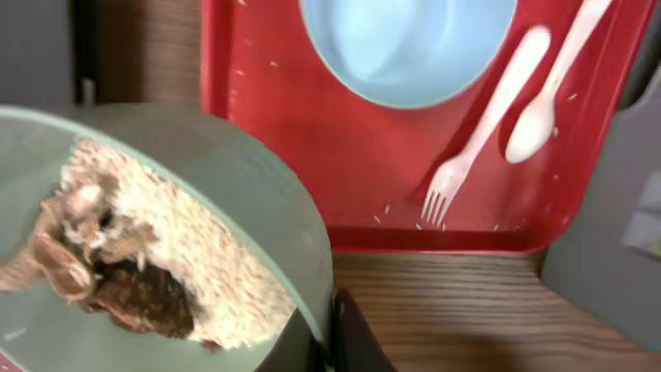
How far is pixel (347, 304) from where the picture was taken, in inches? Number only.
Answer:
3.2
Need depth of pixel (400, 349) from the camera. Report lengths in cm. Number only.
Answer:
30.8
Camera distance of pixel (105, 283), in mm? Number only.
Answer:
103
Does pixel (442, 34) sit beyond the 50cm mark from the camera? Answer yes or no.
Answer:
No
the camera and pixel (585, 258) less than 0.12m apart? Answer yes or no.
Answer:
No
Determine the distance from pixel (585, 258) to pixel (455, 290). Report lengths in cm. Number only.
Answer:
10.7
